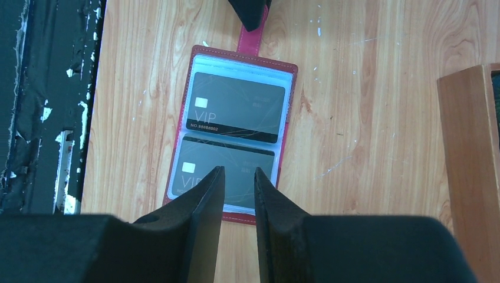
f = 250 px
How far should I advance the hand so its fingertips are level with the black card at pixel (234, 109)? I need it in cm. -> roughly 9.1 cm
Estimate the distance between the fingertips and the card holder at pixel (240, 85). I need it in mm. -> roughly 111 mm
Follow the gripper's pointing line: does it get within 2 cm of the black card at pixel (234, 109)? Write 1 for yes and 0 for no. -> 0
